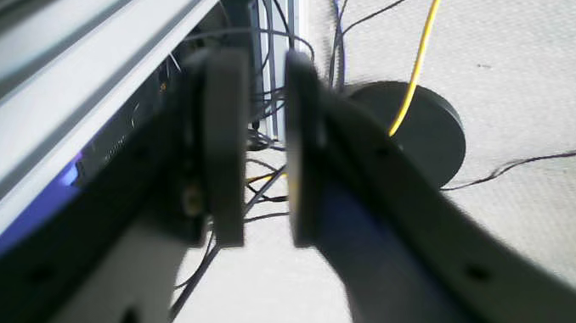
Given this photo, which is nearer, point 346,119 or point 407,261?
point 407,261

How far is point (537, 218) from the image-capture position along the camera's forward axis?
0.803 metres

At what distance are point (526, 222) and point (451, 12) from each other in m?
0.403

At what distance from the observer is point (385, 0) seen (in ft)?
2.008

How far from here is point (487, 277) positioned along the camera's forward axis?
0.199 feet

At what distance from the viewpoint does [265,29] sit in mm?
614

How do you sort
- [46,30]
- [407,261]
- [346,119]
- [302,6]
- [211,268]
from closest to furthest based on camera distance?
[407,261]
[346,119]
[46,30]
[302,6]
[211,268]

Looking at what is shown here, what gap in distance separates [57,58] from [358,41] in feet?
1.790

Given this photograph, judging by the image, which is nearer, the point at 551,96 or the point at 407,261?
the point at 407,261

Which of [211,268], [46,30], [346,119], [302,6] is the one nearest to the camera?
[346,119]

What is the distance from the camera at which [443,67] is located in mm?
660

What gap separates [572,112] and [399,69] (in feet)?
0.799

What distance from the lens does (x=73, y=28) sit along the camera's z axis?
0.174 meters

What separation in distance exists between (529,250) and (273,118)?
20.08 inches

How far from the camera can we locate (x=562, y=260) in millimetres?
853

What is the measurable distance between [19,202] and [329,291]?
3.134ft

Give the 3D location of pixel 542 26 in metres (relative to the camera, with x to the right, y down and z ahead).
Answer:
(0.325, -0.174, 0.597)

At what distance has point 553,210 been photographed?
0.785 metres

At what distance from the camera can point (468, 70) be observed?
65.7cm

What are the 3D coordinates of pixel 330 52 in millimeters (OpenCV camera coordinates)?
(63, -162, 674)

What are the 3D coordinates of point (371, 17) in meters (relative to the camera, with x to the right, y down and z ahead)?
(0.115, -0.200, 0.631)

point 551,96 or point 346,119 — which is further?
point 551,96

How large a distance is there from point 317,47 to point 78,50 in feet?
1.743
